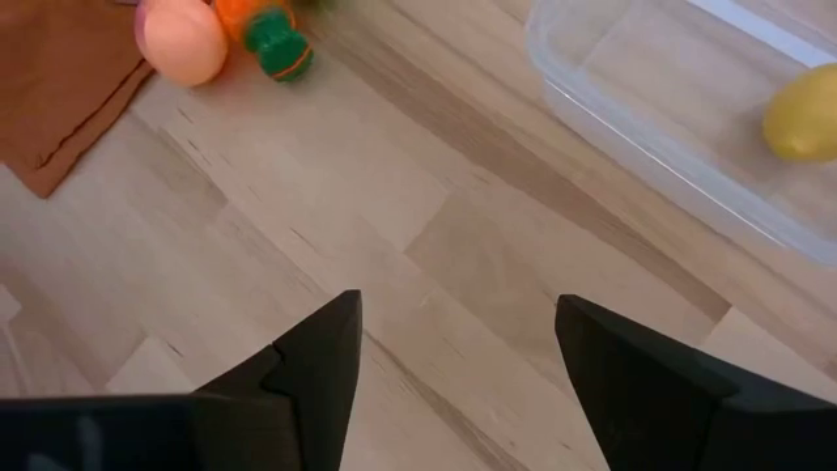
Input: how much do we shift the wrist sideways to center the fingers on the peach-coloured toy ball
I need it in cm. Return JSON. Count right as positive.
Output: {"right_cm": -14.4}
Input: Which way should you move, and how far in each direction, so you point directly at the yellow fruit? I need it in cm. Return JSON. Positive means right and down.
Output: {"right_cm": 17.3, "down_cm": -3.9}
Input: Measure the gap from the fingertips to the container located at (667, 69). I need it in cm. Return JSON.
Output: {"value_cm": 22.4}
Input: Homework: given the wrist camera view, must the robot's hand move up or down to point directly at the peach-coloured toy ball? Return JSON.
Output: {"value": "up"}
